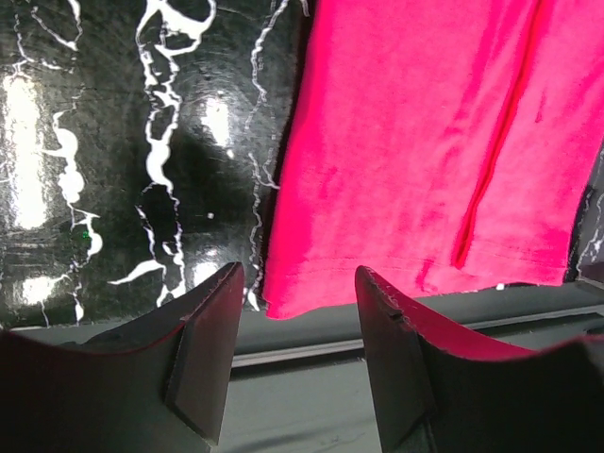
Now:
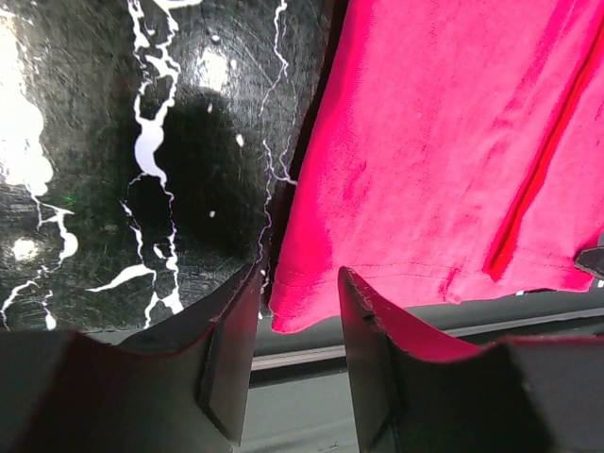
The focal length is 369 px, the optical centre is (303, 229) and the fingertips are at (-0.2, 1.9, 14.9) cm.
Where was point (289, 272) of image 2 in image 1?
[277, 263]
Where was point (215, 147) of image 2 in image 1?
[210, 160]
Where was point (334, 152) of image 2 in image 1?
[307, 159]
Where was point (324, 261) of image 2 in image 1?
[307, 253]
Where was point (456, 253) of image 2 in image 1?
[427, 246]
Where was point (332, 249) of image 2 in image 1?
[313, 243]
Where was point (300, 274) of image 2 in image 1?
[286, 264]
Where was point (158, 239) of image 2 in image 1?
[166, 238]
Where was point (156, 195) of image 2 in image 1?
[164, 201]
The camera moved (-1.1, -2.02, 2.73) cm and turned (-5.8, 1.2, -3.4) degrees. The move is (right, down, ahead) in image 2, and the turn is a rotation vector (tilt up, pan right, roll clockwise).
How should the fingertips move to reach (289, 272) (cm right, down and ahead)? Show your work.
Match in image 1: (277, 263)
Lens distortion: small
Without the rotation = (277, 263) rotated by (5.8, -1.2, 3.4) degrees = (268, 224)
Parallax in y = 224 - 272 = -48 px
Pixels from centre = 224 - 229 = -5 px
Depth = (focal length * move down - pixels from centre * move ahead) / parallax = (369 * (-2.02) - (-5) * 2.73) / (-48) = (-745.38 - (-13.65)) / (-48) = -731.73 / (-48) = 15.2 cm
Right of the camera = (x - centre x) * depth / focal length = (289 - 303) * 15.2 / 369 = -0.6 cm
Down from the camera = (y - centre y) * depth / focal length = (272 - 229) * 15.2 / 369 = 1.8 cm
Offset = (right, down, depth) - fingertips = (-0.6, 1.8, 15.2) - (-0.2, 1.9, 14.9) = (-0.4, -0.1, 0.3) cm
Between the fingers? yes
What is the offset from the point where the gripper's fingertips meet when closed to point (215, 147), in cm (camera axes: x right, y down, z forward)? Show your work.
Match in image 1: (210, 160)
Lens distortion: small
Without the rotation = (210, 160) rotated by (5.8, -1.2, 3.4) degrees = (205, 114)
Parallax in y = 114 - 147 = -33 px
Pixels from centre = 114 - 229 = -115 px
Depth = (focal length * move down - pixels from centre * move ahead) / parallax = (369 * (-2.02) - (-115) * 2.73) / (-33) = (-745.38 - (-313.95)) / (-33) = -431.43 / (-33) = 13.1 cm
Right of the camera = (x - centre x) * depth / focal length = (215 - 303) * 13.1 / 369 = -3.1 cm
Down from the camera = (y - centre y) * depth / focal length = (147 - 229) * 13.1 / 369 = -2.9 cm
Offset = (right, down, depth) - fingertips = (-3.1, -2.9, 13.1) - (-0.2, 1.9, 14.9) = (-2.9, -4.8, -1.8) cm
Between the fingers? no
